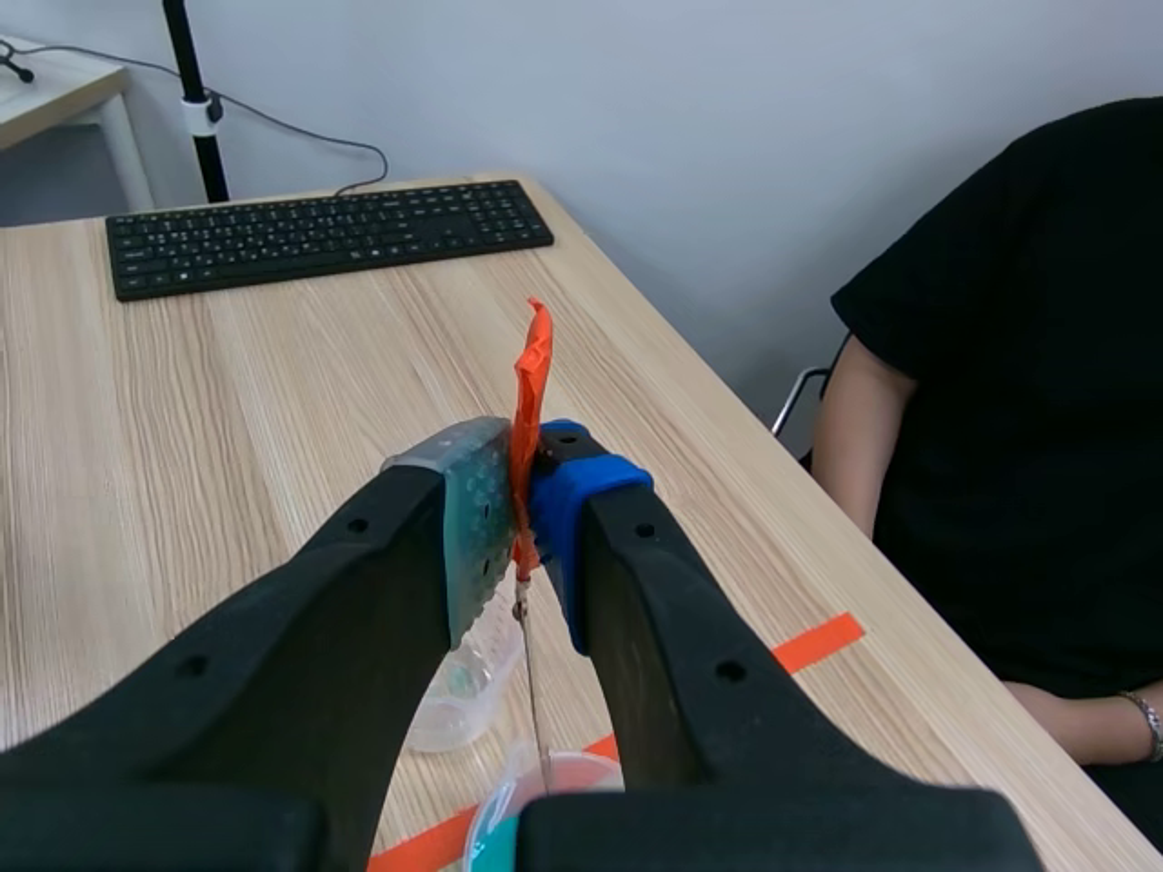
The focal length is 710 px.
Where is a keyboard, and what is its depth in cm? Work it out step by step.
Position in the image: (322, 233)
Endpoints: (111, 260), (537, 209)
Size in the image = sqrt((537 - 111)**2 + (260 - 209)**2) = 429 px
Physical size ~ 42.1 cm
Distance = focal length * physical size / size in the image = 710 * 42.1 / 429 = 69.7 cm
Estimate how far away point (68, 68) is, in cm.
88.4
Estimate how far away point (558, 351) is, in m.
0.666
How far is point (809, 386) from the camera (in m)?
0.881
